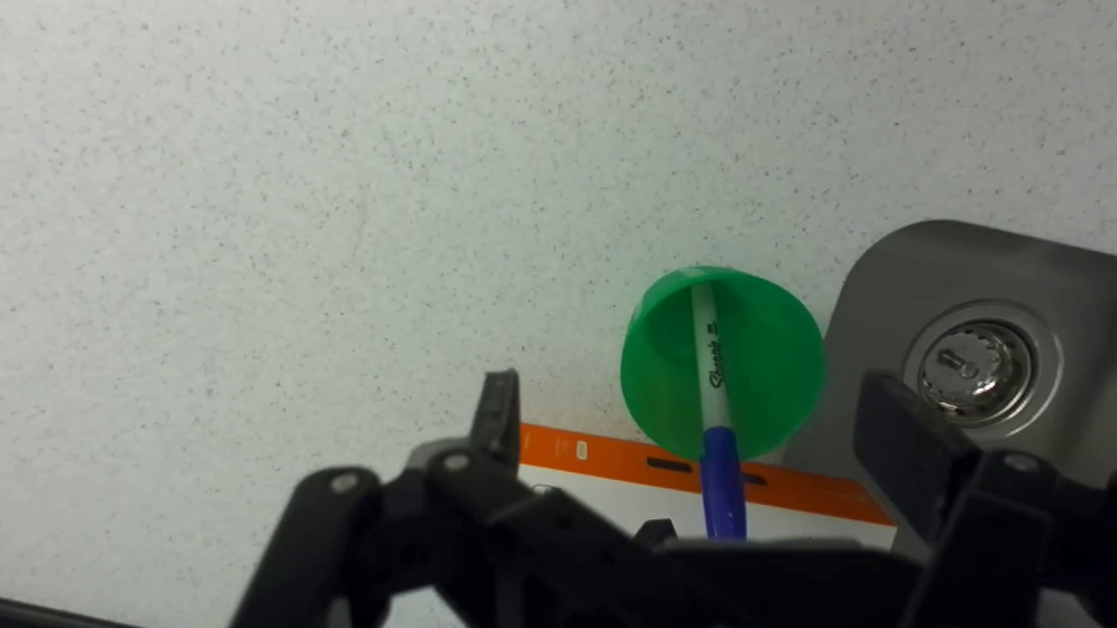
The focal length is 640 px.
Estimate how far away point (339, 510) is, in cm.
10.1
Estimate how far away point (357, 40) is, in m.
0.296
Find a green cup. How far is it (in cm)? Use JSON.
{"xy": [777, 349], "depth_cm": 25.6}
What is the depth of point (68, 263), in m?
0.331
